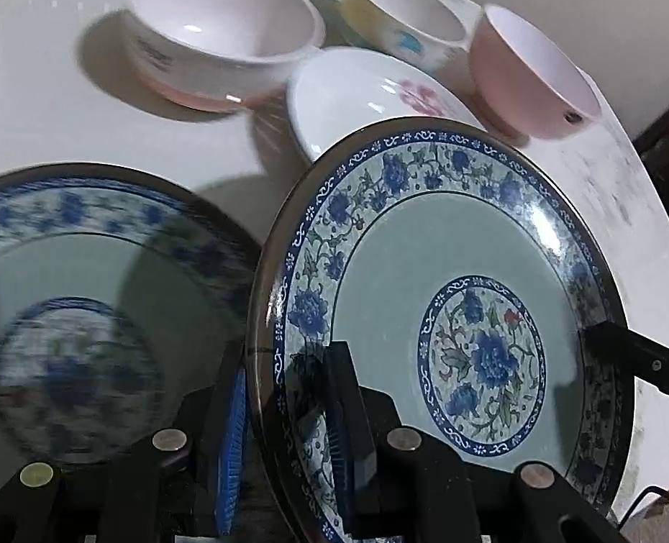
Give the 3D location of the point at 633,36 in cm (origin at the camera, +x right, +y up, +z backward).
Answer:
(123.9, 90.2, -129.5)

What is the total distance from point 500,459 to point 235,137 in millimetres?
216

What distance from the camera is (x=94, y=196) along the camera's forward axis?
0.567 ft

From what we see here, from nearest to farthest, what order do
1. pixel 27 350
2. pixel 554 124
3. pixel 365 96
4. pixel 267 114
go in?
pixel 27 350 → pixel 267 114 → pixel 365 96 → pixel 554 124

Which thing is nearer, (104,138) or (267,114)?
(104,138)

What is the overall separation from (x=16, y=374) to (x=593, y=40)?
1875 millimetres

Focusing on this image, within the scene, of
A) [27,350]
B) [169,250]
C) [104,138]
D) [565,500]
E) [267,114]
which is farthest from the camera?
[267,114]

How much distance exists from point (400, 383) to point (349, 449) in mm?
70

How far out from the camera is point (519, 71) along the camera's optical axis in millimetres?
312

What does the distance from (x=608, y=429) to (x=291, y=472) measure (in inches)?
6.35

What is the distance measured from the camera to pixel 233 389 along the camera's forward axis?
0.096 m

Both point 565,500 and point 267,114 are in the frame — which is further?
point 267,114

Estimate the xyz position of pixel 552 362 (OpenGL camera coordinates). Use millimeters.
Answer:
(101, -43, -184)

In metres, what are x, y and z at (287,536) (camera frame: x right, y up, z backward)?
(-0.016, -0.102, -0.148)

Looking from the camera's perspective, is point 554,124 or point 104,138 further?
point 554,124

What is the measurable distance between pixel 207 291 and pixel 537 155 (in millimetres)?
369

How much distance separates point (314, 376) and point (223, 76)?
15.1cm

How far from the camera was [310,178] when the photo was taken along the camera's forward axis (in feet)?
0.439

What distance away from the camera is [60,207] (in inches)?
6.46

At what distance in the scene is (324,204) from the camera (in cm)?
13.9

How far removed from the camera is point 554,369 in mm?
183

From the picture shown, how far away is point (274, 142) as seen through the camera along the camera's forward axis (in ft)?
0.840

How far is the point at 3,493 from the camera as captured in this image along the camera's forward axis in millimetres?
55
